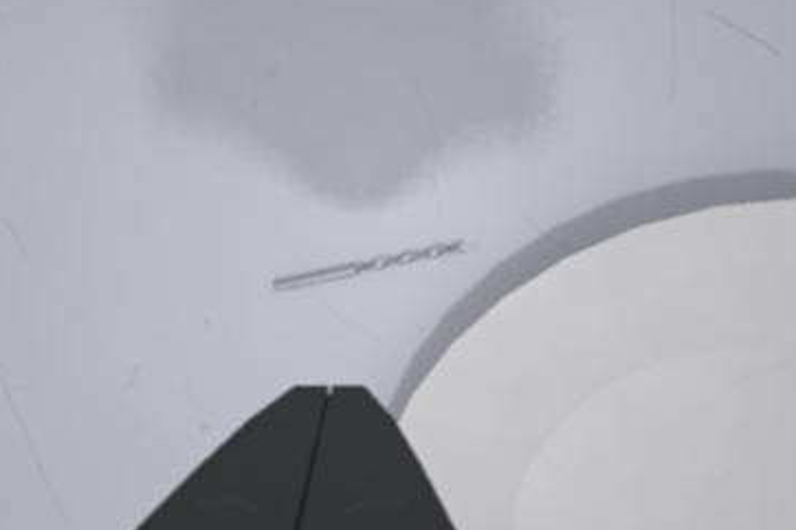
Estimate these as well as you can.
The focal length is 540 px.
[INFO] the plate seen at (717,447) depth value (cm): 18
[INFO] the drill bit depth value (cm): 17
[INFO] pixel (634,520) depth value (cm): 19
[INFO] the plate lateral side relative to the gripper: right
